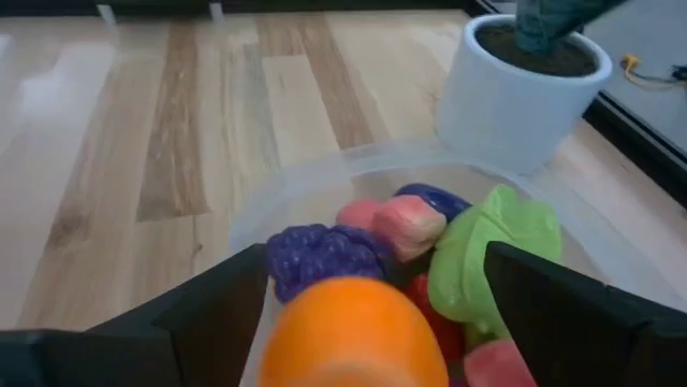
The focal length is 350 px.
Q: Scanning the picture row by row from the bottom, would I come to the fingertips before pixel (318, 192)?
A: Yes.
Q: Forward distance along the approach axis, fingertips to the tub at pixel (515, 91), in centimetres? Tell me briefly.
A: Approx. 12.0 cm.
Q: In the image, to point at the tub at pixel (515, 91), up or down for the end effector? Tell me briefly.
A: Head up to aim at the tub at pixel (515, 91).
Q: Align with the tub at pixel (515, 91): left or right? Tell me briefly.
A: Right, that's it.
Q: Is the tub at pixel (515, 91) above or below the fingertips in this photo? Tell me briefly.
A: In the photo, the tub at pixel (515, 91) is above the fingertips.
